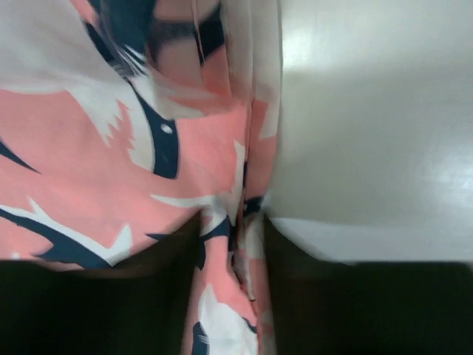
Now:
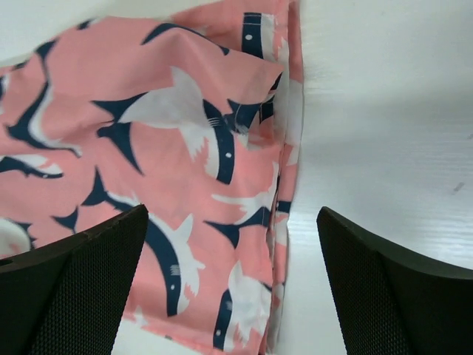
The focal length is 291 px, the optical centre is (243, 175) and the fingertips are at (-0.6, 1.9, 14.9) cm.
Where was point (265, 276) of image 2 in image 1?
[245, 311]
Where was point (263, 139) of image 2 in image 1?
[214, 96]
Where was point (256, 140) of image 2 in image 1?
[202, 99]
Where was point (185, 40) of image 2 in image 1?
out of view
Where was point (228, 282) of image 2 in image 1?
[198, 315]
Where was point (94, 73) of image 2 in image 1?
out of view
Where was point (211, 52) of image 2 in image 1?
out of view
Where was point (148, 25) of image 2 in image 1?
out of view
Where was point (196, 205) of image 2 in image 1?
[131, 211]
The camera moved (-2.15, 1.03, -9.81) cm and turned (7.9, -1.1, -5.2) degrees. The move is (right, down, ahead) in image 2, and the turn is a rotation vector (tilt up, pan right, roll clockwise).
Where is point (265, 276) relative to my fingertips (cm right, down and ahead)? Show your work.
Same point in image 1: (245, 311)
Lens distortion: small
Without the rotation = (245, 311) rotated by (-7.9, 1.1, 5.2) degrees = (236, 363)
Disparity in y = 363 - 276 = 87 px
Pixels from centre = 363 - 175 = 188 px
Depth = (focal length × move down - pixels from centre × move ahead) / disparity = (291 × 1.03 - 188 × (-9.81)) / 87 = (299.73 - (-1844.28)) / 87 = 2144.01 / 87 = 24.6 cm
Right of the camera = (x - centre x) × depth / focal length = (265 - 243) × 24.6 / 291 = 1.9 cm
Down from the camera = (y - centre y) × depth / focal length = (276 - 175) × 24.6 / 291 = 8.5 cm
Offset = (right, down, depth) - fingertips = (1.9, 8.5, 24.6) - (-0.6, 1.9, 14.9) = (2.5, 6.6, 9.7) cm
Between the fingers? no
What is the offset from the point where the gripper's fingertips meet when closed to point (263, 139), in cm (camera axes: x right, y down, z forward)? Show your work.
Same point in image 1: (214, 96)
Lens distortion: small
Without the rotation = (214, 96) rotated by (-7.9, 1.1, 5.2) degrees = (226, 136)
Disparity in x = 226 - 263 = -37 px
Pixels from centre = 226 - 243 = -17 px
Depth = (focal length × move right - pixels from centre × move ahead) / disparity = (291 × (-2.15) - (-17) × (-9.81)) / (-37) = (-625.65 - 166.77) / (-37) = -792.42 / (-37) = 21.4 cm
Right of the camera = (x - centre x) × depth / focal length = (263 - 243) × 21.4 / 291 = 1.5 cm
Down from the camera = (y - centre y) × depth / focal length = (139 - 175) × 21.4 / 291 = -2.6 cm
Offset = (right, down, depth) - fingertips = (1.5, -2.6, 21.4) - (-0.6, 1.9, 14.9) = (2.1, -4.5, 6.5) cm
Between the fingers? no
